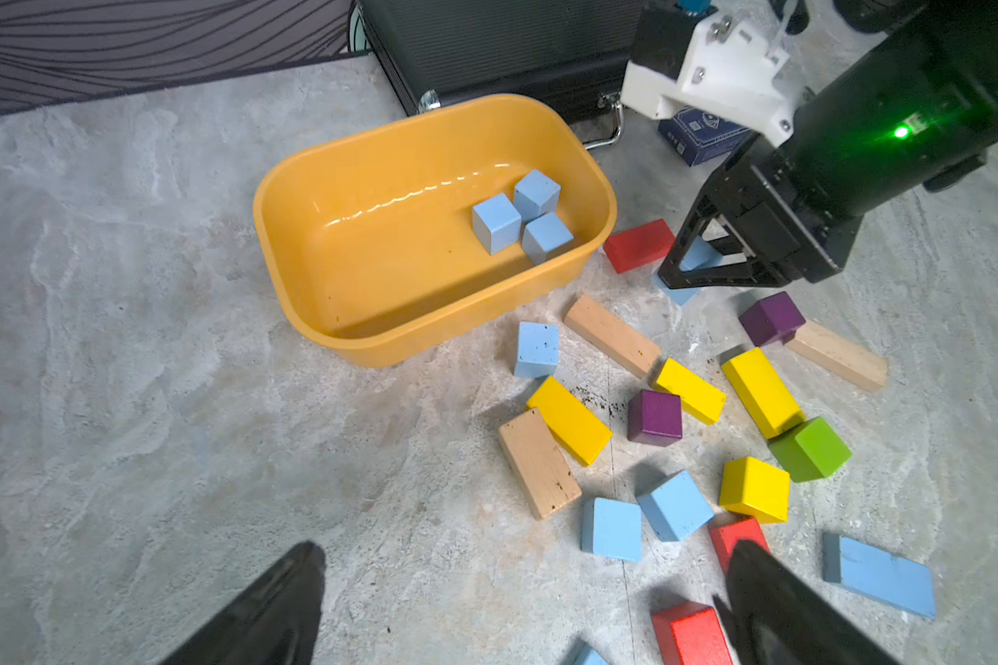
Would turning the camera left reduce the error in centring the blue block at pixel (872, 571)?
no
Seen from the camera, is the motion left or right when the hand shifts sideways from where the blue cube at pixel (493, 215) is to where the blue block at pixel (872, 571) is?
right
